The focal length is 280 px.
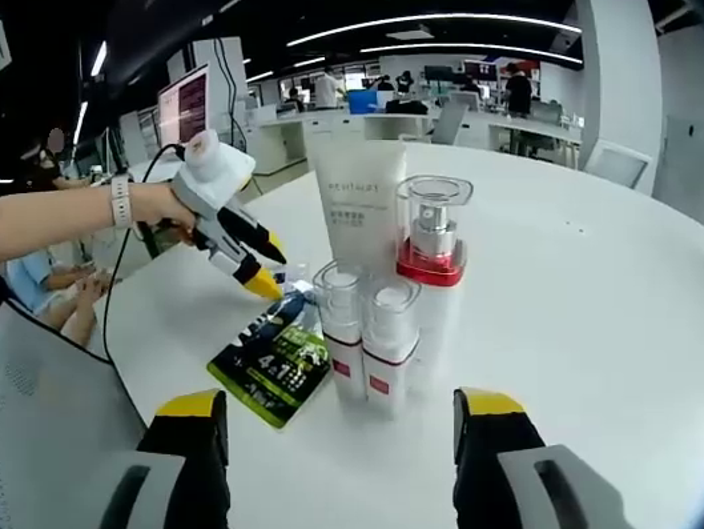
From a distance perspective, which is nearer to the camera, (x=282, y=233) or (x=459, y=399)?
(x=459, y=399)

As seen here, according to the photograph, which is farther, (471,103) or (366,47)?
(366,47)

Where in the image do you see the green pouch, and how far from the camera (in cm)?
(273,361), 24.9 cm

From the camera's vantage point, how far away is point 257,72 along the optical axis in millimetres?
4289

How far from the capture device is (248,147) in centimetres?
322.1

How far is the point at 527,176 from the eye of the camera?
2.143ft

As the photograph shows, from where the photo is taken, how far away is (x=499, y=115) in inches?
101.12

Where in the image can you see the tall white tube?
(357, 201)

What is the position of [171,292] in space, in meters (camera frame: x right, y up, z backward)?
(-0.275, -0.042, -0.364)

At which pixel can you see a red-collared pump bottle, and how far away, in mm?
[431, 235], 141 mm

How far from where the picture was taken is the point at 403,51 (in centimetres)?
442.0

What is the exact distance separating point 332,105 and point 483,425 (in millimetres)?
4307

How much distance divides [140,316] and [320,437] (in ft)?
1.055

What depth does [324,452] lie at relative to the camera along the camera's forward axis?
176mm

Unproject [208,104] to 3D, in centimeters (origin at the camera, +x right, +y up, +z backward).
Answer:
(-32.9, 37.4, -51.6)

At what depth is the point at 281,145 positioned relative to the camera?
11.122 ft

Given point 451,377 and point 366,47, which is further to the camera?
point 366,47

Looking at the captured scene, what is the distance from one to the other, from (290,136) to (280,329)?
11.913 ft

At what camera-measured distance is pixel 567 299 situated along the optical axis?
270 millimetres

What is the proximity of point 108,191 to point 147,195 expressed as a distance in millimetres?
49
